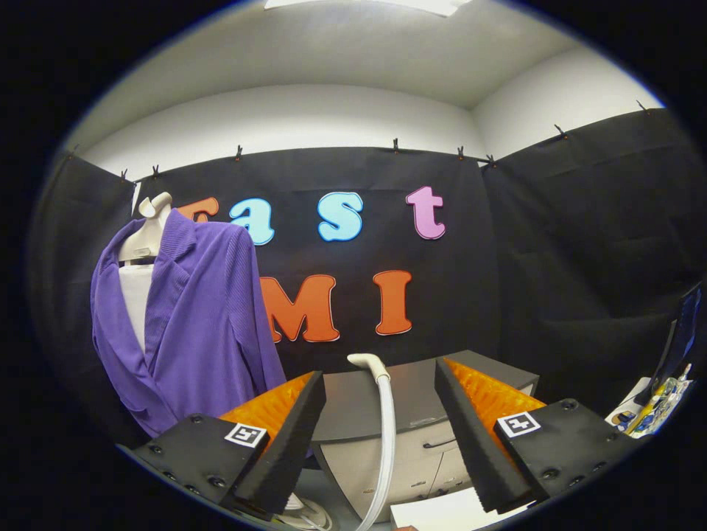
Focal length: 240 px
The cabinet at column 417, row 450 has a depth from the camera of 0.337m.
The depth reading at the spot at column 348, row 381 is 0.568m.
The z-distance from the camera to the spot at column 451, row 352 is 1.062m.
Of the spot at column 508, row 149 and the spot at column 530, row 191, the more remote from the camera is the spot at column 508, row 149.
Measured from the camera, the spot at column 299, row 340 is 0.985m away.
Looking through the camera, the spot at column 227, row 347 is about 0.319m away.
